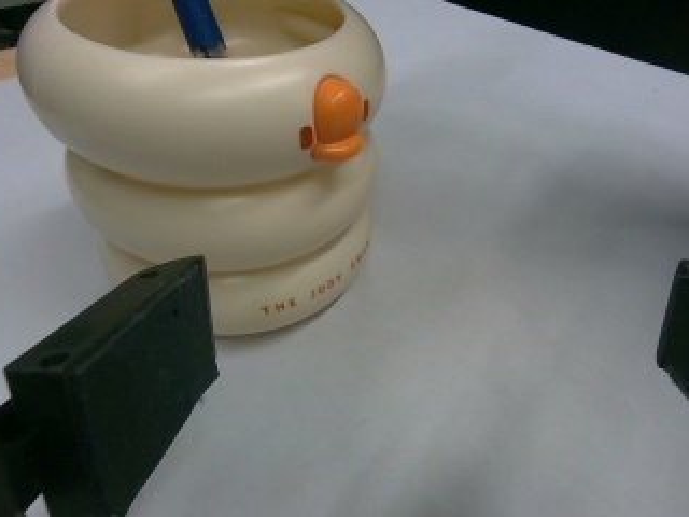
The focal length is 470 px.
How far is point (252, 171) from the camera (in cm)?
12.2
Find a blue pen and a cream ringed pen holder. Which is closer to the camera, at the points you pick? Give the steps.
Blue pen: pixel (205, 26), depth ≈ 15.4 cm
Cream ringed pen holder: pixel (222, 149), depth ≈ 11.5 cm
Compare the depths: 11.5 < 15.4
Answer: cream ringed pen holder
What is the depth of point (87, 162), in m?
0.134
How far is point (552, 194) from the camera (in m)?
0.259
